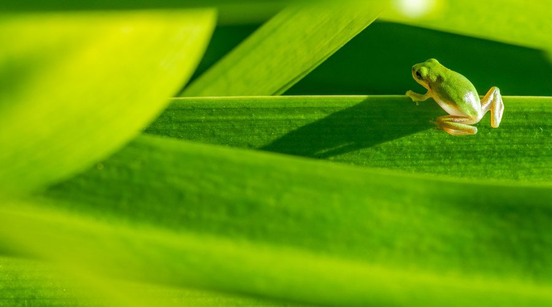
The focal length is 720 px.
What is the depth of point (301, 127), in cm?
17.0
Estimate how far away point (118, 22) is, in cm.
13.7
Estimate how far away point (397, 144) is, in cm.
17.0
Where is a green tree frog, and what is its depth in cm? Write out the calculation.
Pixel: (455, 99)
Edge pixels: (412, 70), (498, 126)
Size in the image = sqrt((498 - 412)**2 + (126 - 70)**2) = 103 px
Real size ~ 2.8 cm
Depth = focal length * real size / size in the image = 720 * 2.8 / 103 = 19.6 cm
